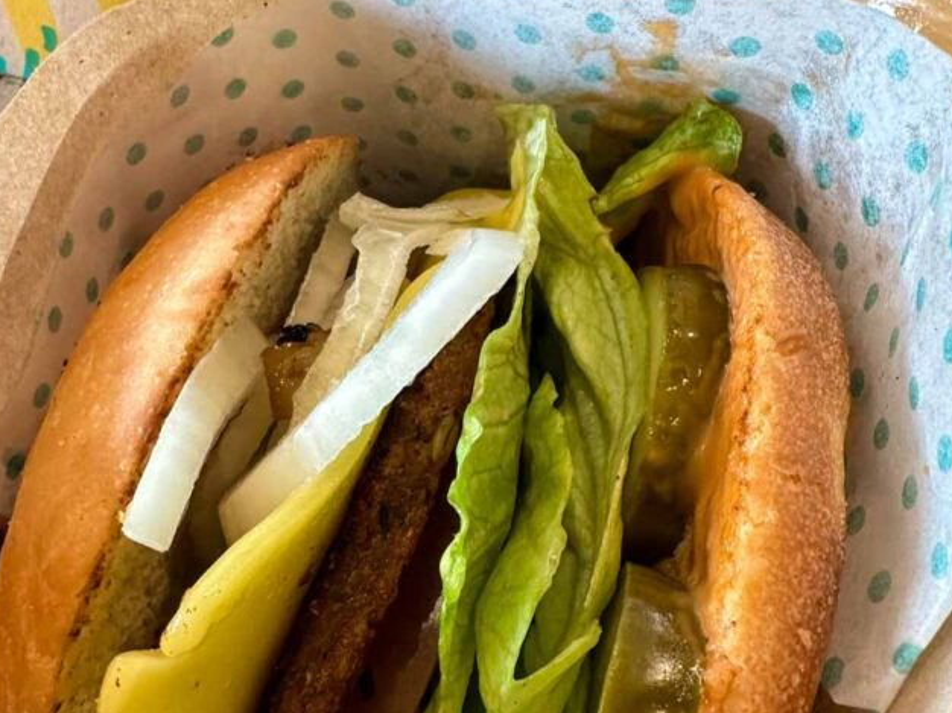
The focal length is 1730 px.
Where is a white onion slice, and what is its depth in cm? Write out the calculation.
Position in the image: (377, 374)
Edges: (228, 538), (514, 234)
Size in pixels = sqrt((514 - 228)^2 + (538 - 234)^2) = 417 px
Actual size ≈ 5.5 cm
Depth = focal length * actual size / size in pixels = 1730 * 5.5 / 417 = 22.8 cm
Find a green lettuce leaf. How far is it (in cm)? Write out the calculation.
Position in the image: (671, 161)
Edges: (596, 213), (732, 117)
Size in pixels = sqrt((732 - 596)^2 + (213 - 117)^2) = 166 px
Actual size ≈ 2.4 cm
Depth = focal length * actual size / size in pixels = 1730 * 2.4 / 166 = 25.0 cm
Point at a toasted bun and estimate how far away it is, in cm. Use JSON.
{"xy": [747, 558], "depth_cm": 20.8}
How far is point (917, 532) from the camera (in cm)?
22.0
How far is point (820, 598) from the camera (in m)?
0.211
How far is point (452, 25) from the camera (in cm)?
25.8
